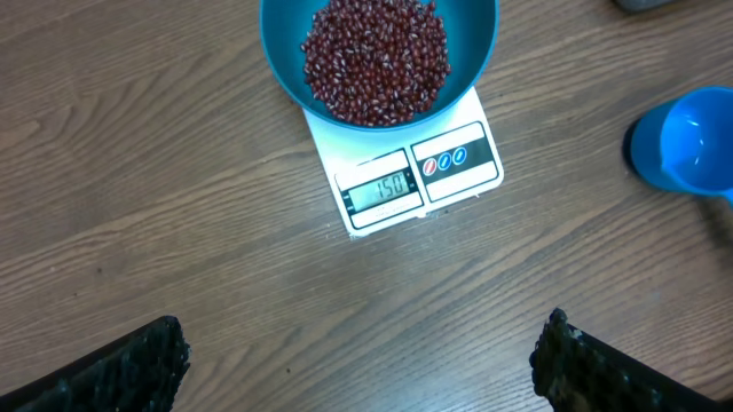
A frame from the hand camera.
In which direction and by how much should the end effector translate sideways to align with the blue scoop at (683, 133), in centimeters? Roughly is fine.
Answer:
30 cm right
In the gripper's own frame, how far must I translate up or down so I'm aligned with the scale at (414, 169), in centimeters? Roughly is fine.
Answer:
5 cm down
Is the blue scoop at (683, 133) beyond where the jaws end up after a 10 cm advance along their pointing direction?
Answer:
Yes
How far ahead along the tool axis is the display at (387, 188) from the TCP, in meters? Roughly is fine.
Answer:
0.24 m
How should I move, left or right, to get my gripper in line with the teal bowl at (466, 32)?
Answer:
Right
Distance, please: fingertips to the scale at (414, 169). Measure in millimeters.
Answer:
256 mm
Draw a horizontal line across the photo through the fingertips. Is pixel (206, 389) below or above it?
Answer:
Below
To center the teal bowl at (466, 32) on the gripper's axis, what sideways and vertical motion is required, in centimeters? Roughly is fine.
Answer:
8 cm right, then 7 cm up
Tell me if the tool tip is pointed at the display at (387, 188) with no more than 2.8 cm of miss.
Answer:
No
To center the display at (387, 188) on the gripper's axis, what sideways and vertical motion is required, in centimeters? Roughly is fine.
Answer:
2 cm right, then 6 cm down
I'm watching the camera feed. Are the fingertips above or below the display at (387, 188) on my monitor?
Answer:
Below
